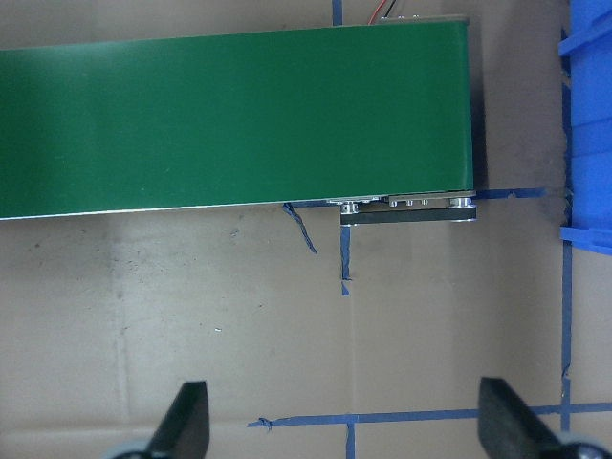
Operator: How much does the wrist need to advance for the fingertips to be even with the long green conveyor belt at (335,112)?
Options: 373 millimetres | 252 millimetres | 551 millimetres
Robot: 252 millimetres
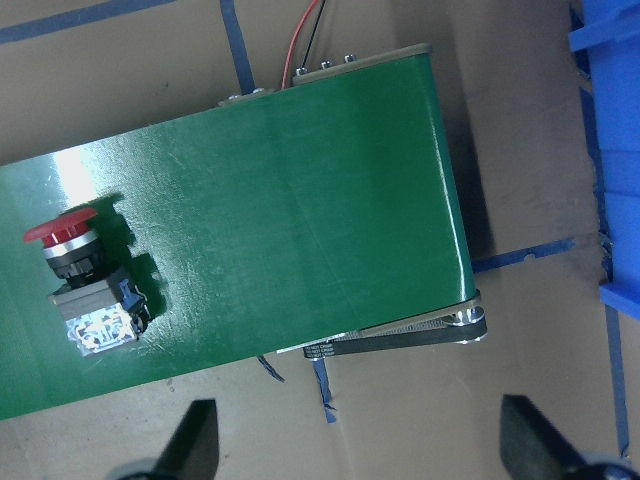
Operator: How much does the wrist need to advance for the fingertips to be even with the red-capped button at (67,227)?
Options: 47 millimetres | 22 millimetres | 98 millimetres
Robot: 98 millimetres
